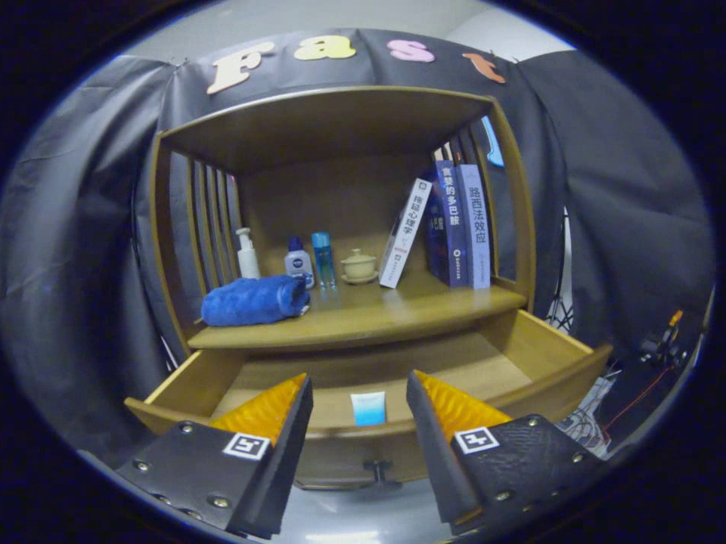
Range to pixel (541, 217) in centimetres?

73.9

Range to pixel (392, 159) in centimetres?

60.7

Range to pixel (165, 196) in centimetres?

27.6

